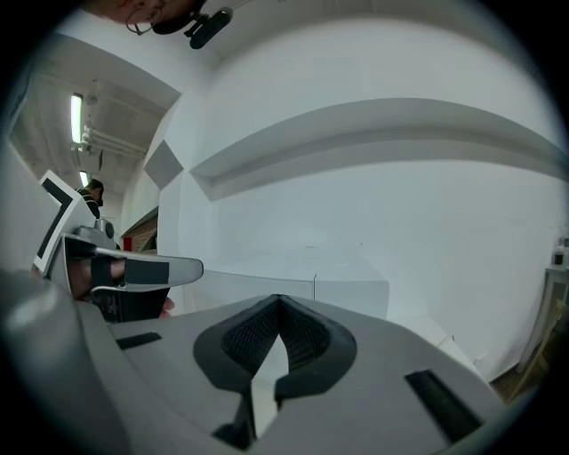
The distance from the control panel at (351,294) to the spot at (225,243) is 0.649 m.
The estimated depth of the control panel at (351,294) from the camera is 0.142 m.
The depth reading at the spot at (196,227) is 0.648 m.
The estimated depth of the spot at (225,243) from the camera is 0.664 m.
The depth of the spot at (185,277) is 0.111 m.
